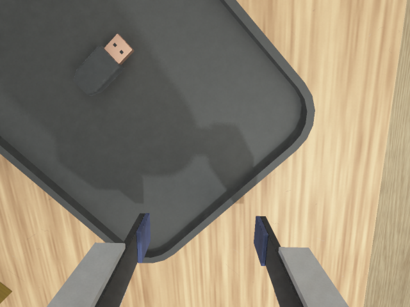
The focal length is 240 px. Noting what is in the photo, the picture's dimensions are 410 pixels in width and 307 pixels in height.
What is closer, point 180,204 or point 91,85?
point 91,85

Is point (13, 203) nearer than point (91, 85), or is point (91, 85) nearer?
point (91, 85)

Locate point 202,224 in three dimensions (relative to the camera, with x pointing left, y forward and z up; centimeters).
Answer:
(0.2, 16.8, -5.0)

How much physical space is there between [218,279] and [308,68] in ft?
0.554

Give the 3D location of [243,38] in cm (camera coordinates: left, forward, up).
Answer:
(-2.4, 14.4, 7.0)

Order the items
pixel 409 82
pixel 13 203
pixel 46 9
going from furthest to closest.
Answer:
pixel 409 82
pixel 13 203
pixel 46 9

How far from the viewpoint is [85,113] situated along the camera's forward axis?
157 millimetres

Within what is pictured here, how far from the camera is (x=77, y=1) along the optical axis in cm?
14.1

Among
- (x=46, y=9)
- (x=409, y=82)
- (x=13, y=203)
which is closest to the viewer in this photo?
(x=46, y=9)

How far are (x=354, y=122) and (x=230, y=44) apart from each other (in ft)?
0.318

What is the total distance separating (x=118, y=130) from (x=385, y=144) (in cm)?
18.1

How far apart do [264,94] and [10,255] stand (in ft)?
0.746

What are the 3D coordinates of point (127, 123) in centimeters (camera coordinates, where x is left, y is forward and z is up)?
(5.2, 15.8, 2.0)

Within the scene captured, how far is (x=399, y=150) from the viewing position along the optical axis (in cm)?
93.4

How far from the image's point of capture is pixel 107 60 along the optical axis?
139 millimetres

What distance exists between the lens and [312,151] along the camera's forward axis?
16.4 cm

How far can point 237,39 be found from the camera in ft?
0.475

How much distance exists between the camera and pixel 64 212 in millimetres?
178

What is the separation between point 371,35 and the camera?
0.146 metres

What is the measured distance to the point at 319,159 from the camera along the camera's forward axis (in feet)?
0.541

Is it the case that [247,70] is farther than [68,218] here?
No

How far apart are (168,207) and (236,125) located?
77 millimetres
